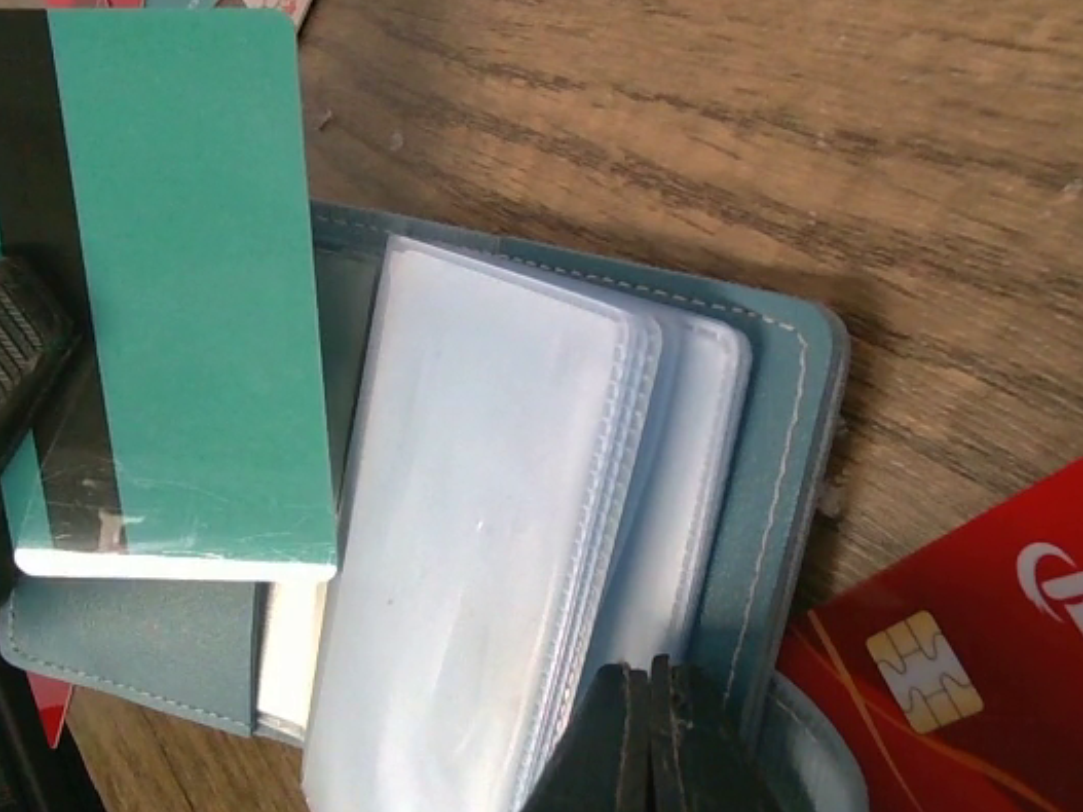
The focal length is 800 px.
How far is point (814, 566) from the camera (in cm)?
9.1
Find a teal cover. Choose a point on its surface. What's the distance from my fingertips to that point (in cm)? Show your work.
Where the fingertips would meet: pixel (648, 712), depth ≈ 9.5 cm
Teal cover: pixel (179, 465), depth ≈ 12.4 cm
Ahead = object depth - fingertip depth = 12.4 - 9.5 = 2.9 cm
Right of the fingertips ≈ -7.2 cm
Down from the fingertips ≈ -2.8 cm
Total distance = sqrt(ahead^2 + right^2 + down^2) = sqrt(2.9^2 + (-7.2)^2 + (-2.8)^2) = 8.3 cm
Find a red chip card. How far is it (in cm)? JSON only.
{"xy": [1057, 702], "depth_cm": 7.5}
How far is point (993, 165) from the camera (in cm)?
7.9
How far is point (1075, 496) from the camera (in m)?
0.074
